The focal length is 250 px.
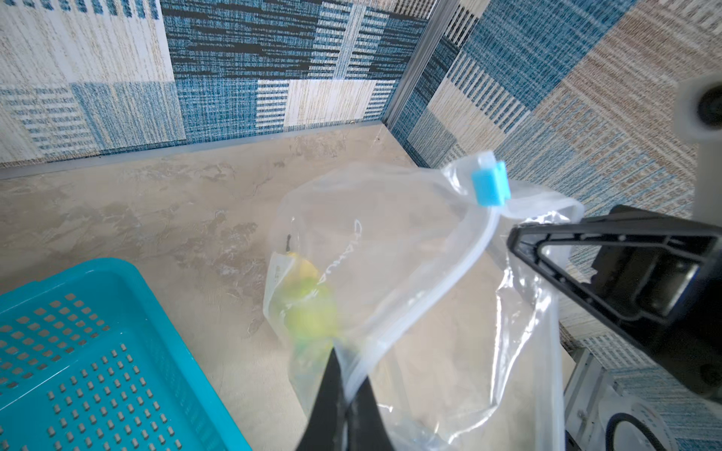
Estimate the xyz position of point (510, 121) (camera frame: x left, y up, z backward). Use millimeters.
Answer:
(-358, 197, -552)

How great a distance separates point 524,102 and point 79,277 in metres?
0.734

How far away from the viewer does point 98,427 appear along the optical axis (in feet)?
0.852

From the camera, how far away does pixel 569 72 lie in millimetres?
455

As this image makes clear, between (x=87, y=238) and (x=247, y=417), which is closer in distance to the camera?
(x=247, y=417)

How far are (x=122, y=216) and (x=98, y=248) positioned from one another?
0.053 meters

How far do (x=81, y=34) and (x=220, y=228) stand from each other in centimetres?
28.8

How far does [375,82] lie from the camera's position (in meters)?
0.672

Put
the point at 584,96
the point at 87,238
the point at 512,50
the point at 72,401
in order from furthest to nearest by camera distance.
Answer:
1. the point at 512,50
2. the point at 584,96
3. the point at 87,238
4. the point at 72,401

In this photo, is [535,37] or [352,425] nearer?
[352,425]

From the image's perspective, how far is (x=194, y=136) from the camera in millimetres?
509

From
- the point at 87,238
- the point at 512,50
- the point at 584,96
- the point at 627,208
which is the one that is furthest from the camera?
the point at 512,50

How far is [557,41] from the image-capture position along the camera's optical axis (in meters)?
0.455

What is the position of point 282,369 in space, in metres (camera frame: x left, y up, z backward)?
(0.087, -0.193, -0.342)

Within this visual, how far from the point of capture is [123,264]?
253 mm

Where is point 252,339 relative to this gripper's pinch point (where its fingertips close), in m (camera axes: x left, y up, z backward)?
(0.129, -0.107, -0.255)

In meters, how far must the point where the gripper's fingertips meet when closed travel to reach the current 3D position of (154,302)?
0.242

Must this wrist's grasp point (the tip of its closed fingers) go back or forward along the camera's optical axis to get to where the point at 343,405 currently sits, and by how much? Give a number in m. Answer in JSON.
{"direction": "back", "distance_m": 0.024}

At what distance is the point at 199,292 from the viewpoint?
1.175ft

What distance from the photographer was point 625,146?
1.393ft

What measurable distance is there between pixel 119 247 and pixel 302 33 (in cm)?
45.2

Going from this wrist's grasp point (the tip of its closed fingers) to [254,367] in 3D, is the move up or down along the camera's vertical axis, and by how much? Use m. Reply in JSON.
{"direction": "down", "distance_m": 0.134}

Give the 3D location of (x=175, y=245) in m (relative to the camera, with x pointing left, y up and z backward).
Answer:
(0.258, -0.040, -0.381)

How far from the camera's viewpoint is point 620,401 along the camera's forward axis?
0.504 metres

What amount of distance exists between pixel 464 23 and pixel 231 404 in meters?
0.789

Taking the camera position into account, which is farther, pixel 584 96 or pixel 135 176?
pixel 584 96

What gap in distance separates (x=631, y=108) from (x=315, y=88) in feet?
1.886
